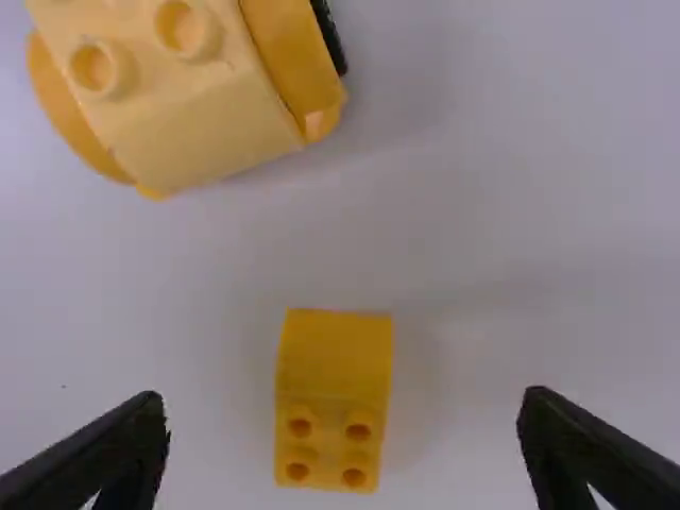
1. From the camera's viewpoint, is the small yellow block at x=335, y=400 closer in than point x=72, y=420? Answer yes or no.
Yes
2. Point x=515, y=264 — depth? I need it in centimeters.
Depth: 12 centimeters.
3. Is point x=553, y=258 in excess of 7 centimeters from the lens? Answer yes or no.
Yes
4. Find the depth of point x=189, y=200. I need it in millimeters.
The camera is 116 millimeters from point x=189, y=200.
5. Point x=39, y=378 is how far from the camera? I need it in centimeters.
I'd estimate 14 centimeters.
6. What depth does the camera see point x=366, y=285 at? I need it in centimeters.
Estimated at 12 centimeters.
